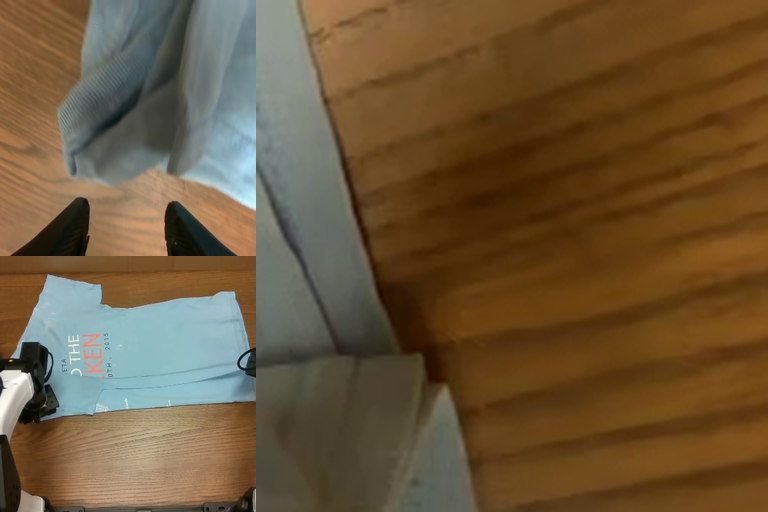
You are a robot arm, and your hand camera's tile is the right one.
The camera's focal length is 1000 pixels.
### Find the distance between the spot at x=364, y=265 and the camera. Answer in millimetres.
141 mm

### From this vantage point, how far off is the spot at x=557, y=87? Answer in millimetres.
142 mm

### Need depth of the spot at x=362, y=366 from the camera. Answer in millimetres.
141 mm

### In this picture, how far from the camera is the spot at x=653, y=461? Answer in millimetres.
152 mm

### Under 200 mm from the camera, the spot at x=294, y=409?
Yes

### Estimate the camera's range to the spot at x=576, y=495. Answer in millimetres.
151 mm

